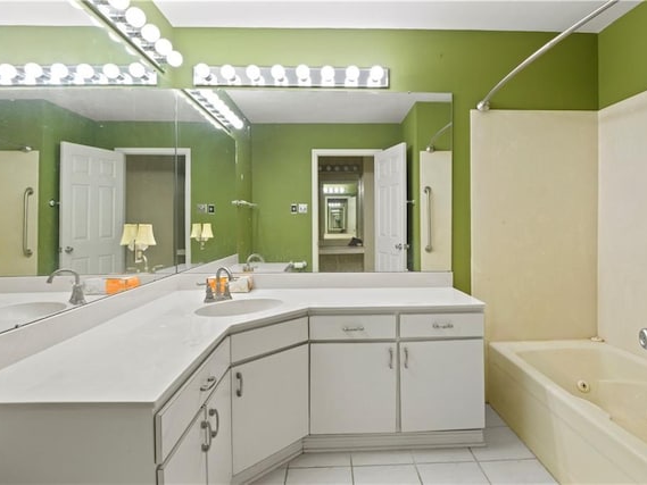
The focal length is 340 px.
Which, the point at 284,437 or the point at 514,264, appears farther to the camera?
the point at 514,264

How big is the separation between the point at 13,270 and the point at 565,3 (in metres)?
2.91

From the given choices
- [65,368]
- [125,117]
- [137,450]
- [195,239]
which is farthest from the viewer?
[195,239]

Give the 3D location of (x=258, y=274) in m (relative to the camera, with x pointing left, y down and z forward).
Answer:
(0.41, 0.20, 2.24)

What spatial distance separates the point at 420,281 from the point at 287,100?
144 centimetres

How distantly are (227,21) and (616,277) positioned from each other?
9.55 feet

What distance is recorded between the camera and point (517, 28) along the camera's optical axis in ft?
7.28

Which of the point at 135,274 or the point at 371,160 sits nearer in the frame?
the point at 135,274

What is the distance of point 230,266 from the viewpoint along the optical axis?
7.46ft

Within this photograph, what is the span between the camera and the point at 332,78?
2.20 m

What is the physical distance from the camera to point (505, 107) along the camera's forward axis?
225cm

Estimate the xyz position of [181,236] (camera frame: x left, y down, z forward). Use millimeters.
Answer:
(855, -35, 2114)

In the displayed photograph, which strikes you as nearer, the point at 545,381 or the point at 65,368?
the point at 65,368

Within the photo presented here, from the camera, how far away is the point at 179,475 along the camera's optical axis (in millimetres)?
939

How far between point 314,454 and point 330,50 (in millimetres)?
2375

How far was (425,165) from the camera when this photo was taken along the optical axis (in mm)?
2237

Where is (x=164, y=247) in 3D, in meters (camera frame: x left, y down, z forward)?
(0.89, 0.03, 1.97)

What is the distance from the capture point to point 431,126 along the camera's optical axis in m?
2.23

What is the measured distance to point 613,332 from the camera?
2.12 metres

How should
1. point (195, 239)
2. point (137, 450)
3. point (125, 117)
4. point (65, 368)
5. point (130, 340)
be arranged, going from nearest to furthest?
point (137, 450), point (65, 368), point (130, 340), point (125, 117), point (195, 239)

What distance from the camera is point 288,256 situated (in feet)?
7.40

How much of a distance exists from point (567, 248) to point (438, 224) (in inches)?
35.0

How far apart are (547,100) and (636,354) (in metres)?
1.68
